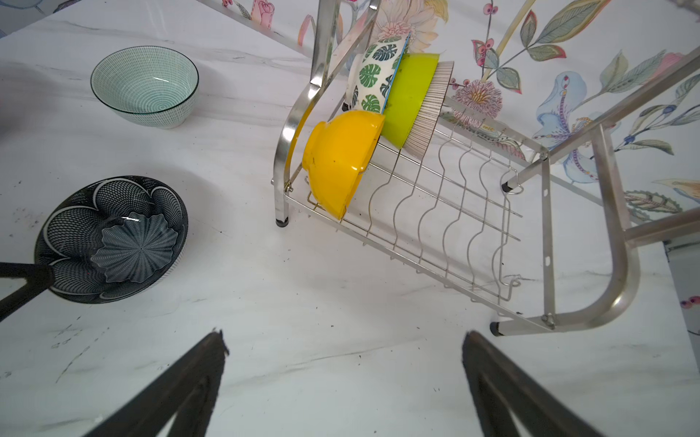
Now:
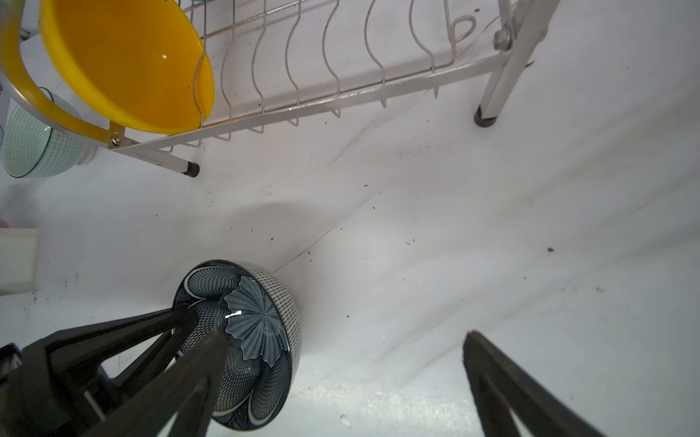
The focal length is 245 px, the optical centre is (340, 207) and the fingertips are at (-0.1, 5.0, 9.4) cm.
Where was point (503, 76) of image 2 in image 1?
[533, 331]
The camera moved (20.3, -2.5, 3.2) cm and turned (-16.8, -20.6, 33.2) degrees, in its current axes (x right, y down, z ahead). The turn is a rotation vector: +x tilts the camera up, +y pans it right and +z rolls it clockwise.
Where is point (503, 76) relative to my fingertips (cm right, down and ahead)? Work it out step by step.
In image 1: (533, 331)
Lens distortion: small
Corrected for the turn = (533, 331) rotated by (16.8, 20.6, -33.2) degrees = (767, 81)
Disparity in x = 767 - 503 = 264 px
Pixels from centre = 767 - 340 = 427 px
Depth = (focal length × move right - pixels from centre × move ahead) / disparity = (245 × 20.3 - 427 × 3.2) / 264 = (4973.5 - 1366.4) / 264 = 3607.1 / 264 = 13.7 cm
Right of the camera ≈ 9.2 cm
Down from the camera ≈ -6.8 cm
From the fingertips = (right, down, depth) - fingertips = (9.2, -6.8, 13.7) - (-0.1, 5.0, 9.4) = (9.3, -11.8, 4.3) cm
Would closing now pinch that exact spot? no
